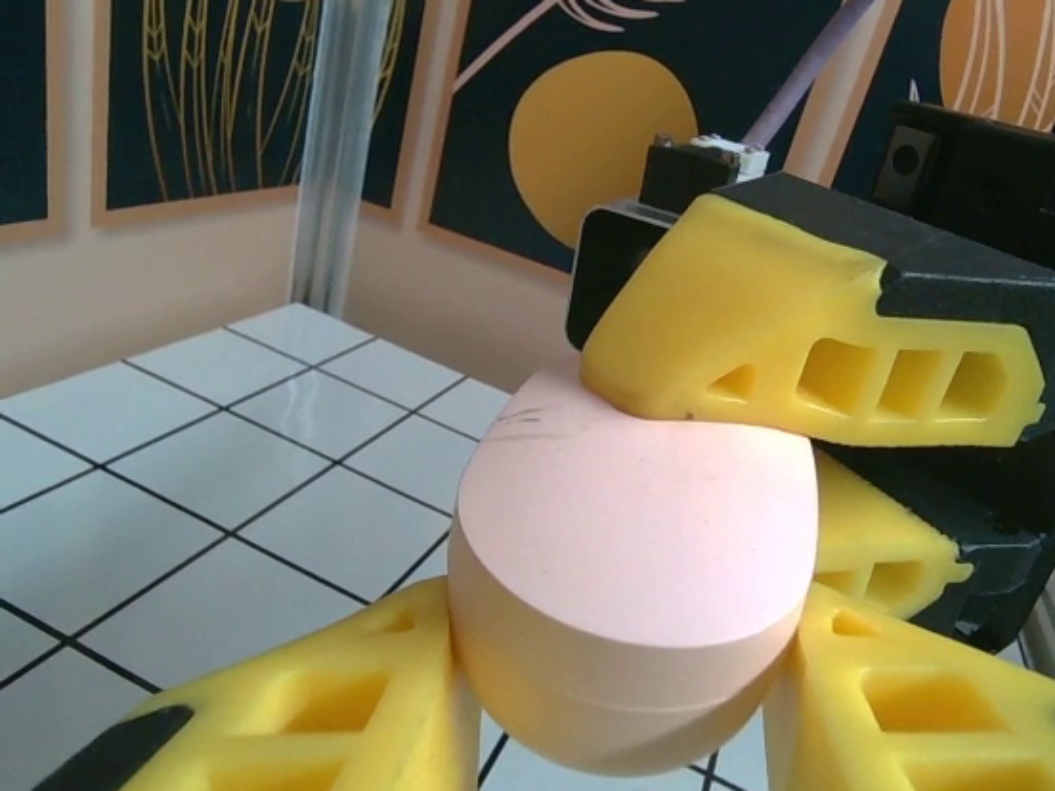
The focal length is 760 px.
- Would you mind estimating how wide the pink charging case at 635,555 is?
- The pink charging case at 635,555 is roughly 3.6 cm across.
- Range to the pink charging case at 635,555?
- The distance between the lens and the pink charging case at 635,555 is 7.5 cm.
